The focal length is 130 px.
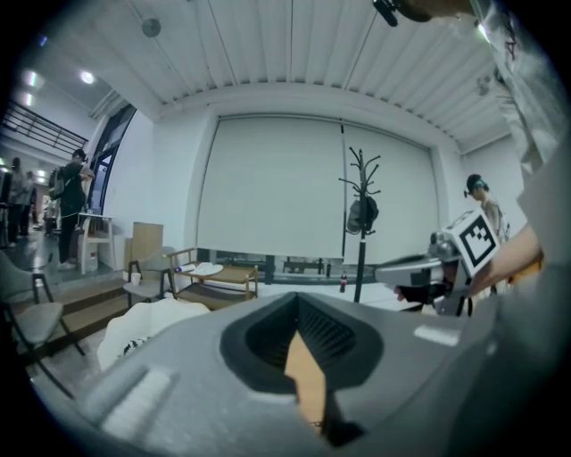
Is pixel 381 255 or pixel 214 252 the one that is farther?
pixel 214 252

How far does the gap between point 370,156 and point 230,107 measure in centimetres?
196.9

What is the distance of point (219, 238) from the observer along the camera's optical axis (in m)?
1.407

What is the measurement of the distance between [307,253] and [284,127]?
1.578 meters

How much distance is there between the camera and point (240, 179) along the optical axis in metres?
1.451

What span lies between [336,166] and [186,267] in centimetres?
181.5

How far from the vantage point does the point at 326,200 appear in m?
1.466

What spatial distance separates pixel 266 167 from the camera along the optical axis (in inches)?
57.73

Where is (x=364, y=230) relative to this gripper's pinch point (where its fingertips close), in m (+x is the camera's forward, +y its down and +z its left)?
(0.829, 0.002, -0.529)

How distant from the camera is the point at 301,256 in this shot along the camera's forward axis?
1.436 metres

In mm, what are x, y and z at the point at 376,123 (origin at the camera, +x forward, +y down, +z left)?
(1452, -1413, -1187)

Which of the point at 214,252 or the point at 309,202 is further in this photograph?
the point at 214,252

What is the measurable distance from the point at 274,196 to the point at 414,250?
199.9 centimetres

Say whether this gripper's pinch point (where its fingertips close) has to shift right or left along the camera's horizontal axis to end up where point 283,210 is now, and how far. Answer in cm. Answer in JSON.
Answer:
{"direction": "left", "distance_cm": 11.2}

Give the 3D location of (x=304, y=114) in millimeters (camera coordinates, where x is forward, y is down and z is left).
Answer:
(1495, -1445, -156)

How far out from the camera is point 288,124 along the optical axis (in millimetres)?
1505

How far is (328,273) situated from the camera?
1602 millimetres

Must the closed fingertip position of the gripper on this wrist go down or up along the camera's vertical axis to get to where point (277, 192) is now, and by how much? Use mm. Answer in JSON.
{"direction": "up", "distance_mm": 397}

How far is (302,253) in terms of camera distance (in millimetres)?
1430

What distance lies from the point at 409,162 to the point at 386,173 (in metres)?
0.587

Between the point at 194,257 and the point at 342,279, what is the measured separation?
169.0 centimetres

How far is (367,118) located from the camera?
4.624 ft

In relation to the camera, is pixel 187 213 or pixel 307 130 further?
pixel 307 130

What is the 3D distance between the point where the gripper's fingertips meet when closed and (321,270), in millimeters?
1622

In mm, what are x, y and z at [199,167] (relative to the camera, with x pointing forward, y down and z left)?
(1332, -662, 1103)
